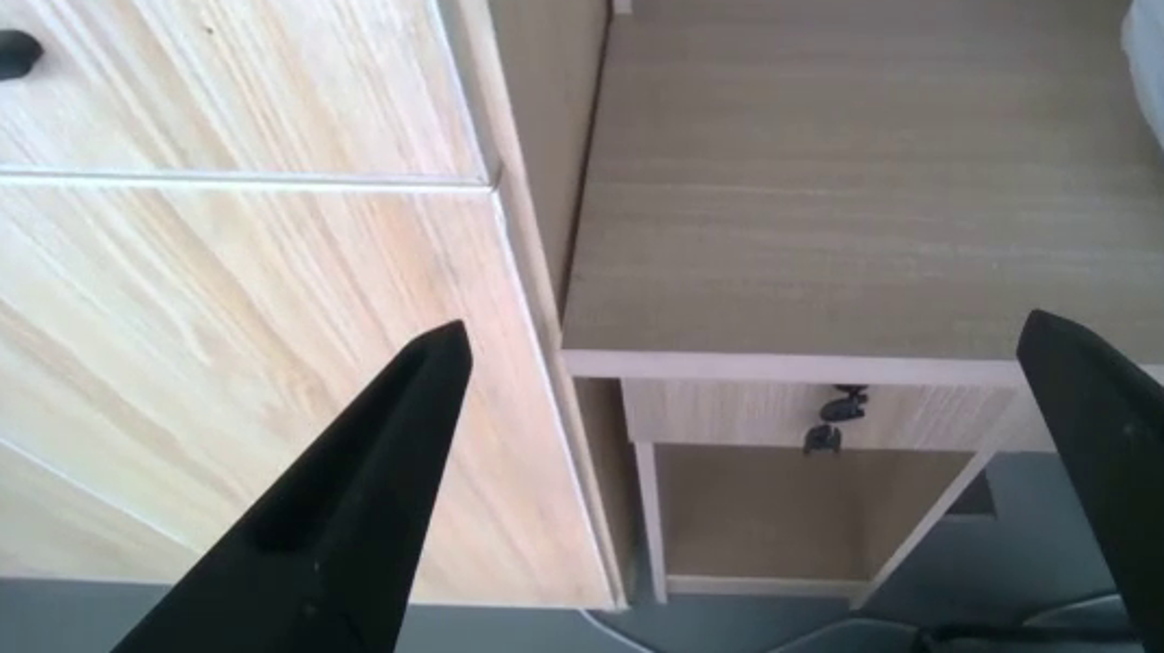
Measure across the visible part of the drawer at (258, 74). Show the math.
Real span: about 16.7 cm
Edge pixels: (29, 74), (457, 74)
Span in pixels = 457 - 29 = 428 px
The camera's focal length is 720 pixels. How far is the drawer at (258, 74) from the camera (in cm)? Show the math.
Distance from the camera = focal length * real span / span in pixels = 720 * 16.7 / 428 = 28.1 cm
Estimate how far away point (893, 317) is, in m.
0.417
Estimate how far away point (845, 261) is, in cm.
44.0
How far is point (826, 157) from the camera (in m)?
0.491
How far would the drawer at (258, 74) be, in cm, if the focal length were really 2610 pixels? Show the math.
Distance from the camera = focal length * real span / span in pixels = 2610 * 16.7 / 428 = 101.8 cm
